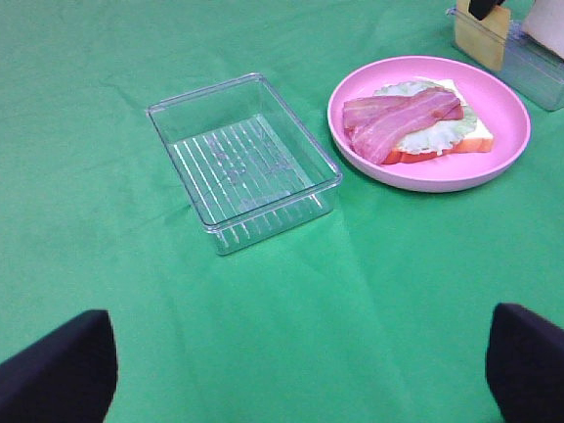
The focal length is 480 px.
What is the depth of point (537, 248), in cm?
43.7
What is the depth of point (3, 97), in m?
0.608
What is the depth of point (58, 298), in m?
0.416
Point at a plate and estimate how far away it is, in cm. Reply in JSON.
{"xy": [455, 171], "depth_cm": 49.5}
